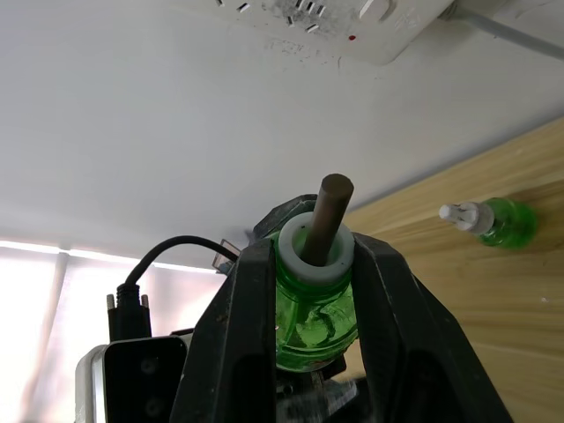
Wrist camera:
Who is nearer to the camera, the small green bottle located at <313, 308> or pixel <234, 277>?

pixel <234, 277>

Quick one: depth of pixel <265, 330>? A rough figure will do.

approximately 0.06 m

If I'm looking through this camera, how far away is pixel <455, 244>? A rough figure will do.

approximately 0.37 m

